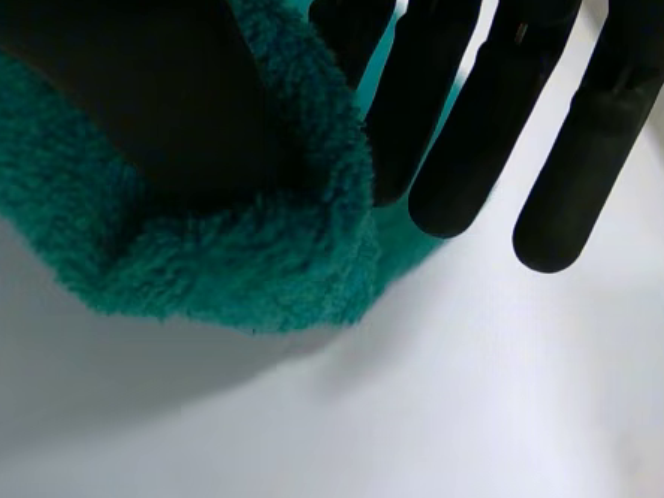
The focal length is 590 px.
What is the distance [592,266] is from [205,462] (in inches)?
10.56

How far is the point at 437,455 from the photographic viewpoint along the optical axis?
19.3cm

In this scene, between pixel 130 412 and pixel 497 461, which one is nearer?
pixel 130 412

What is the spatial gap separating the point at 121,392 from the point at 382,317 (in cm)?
9.3

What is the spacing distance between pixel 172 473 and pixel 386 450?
0.070 metres

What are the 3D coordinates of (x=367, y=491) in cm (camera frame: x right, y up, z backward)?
(1.0, -7.0, -16.9)

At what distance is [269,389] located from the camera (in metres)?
0.164

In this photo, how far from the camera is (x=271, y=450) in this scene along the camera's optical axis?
155 millimetres

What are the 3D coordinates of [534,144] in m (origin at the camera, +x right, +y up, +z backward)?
(0.124, 0.064, -0.354)

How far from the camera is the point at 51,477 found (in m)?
0.122

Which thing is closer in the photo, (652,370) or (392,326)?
(392,326)

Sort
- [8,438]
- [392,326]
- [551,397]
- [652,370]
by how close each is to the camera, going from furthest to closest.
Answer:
[652,370] → [551,397] → [392,326] → [8,438]

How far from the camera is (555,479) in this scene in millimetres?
228

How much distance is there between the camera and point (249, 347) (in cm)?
16.5

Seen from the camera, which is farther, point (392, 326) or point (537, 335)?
point (537, 335)

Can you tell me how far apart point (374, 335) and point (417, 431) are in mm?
34

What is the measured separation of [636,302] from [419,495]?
0.243m

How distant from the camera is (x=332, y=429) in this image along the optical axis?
17.1cm

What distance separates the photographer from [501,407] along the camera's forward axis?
0.739ft

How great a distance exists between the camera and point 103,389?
13.6 cm

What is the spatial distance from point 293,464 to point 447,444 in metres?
0.065

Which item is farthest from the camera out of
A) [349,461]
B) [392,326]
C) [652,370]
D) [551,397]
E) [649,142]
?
[649,142]

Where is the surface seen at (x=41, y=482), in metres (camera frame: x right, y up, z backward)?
(-0.058, -0.047, -0.121)
